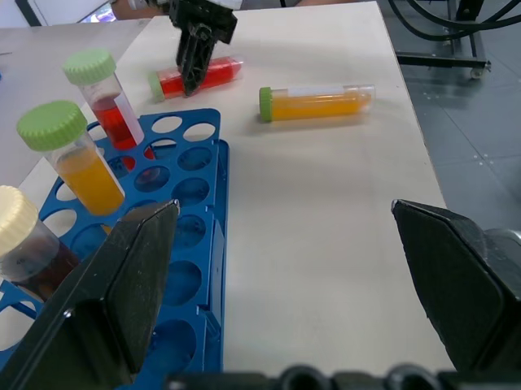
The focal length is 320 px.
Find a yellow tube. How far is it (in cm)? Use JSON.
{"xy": [308, 101], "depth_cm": 32.4}
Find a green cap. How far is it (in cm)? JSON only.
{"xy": [54, 123], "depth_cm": 17.4}
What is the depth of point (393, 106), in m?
0.334
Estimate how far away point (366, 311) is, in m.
0.199
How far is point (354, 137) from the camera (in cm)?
31.0
